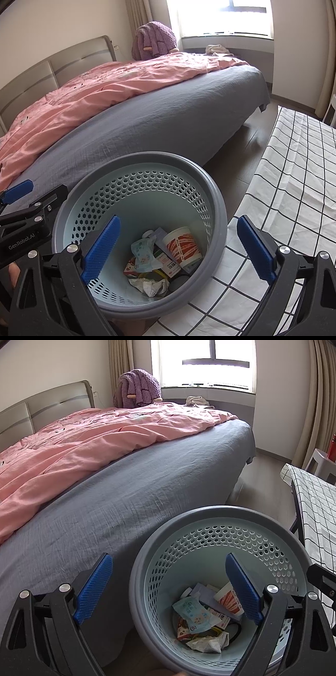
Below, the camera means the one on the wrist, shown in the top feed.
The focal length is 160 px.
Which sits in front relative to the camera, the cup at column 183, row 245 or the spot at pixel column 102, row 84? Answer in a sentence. Comparing the cup at column 183, row 245 with the spot at pixel column 102, row 84, the nearer to the camera is the cup at column 183, row 245.
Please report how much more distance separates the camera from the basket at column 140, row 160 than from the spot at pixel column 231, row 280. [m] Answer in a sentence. The basket at column 140, row 160 sits deeper in the scene than the spot at pixel column 231, row 280, by 0.165 metres.
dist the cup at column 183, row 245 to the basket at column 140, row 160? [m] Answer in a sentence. The basket at column 140, row 160 lies at a distance from the cup at column 183, row 245 of about 0.194 metres.
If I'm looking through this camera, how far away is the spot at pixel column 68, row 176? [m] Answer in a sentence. The depth of the spot at pixel column 68, row 176 is 0.290 metres.
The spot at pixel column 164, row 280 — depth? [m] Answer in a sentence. In this image, the depth of the spot at pixel column 164, row 280 is roughly 0.283 metres.
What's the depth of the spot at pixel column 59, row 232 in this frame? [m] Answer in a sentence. From the lens, the spot at pixel column 59, row 232 is about 0.195 metres away.
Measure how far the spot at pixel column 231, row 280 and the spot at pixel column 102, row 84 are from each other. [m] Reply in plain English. Straight-line distance, the spot at pixel column 231, row 280 to the spot at pixel column 102, row 84: 0.673 metres.
